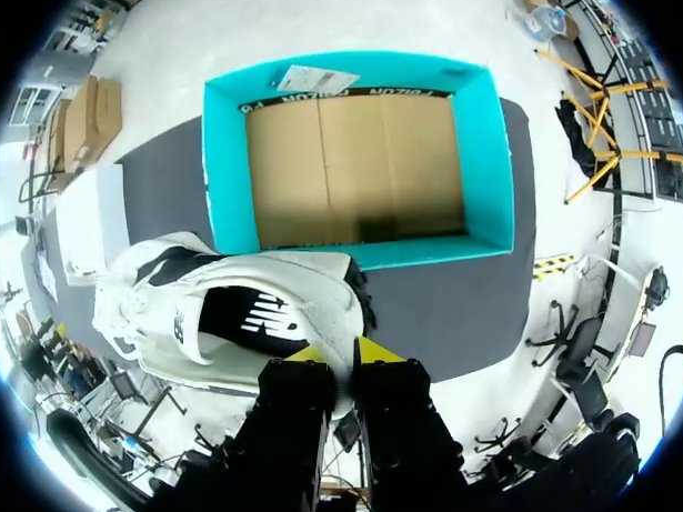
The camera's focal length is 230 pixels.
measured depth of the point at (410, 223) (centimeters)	41
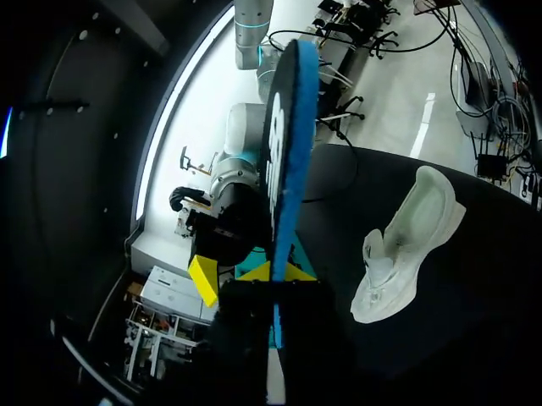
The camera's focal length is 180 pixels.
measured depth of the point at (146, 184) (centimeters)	269
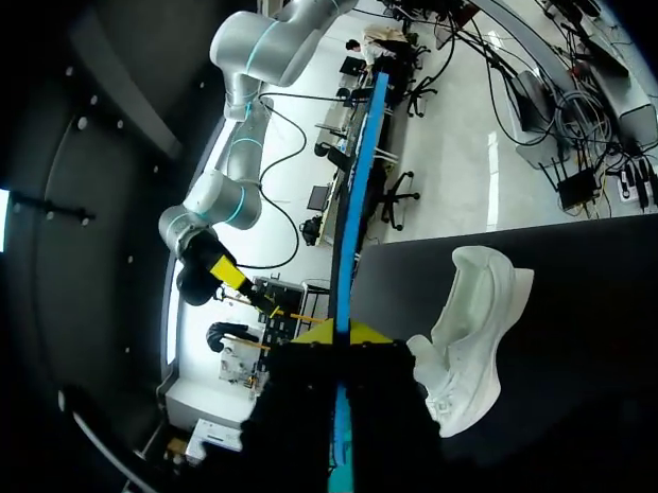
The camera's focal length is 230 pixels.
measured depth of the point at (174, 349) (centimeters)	264
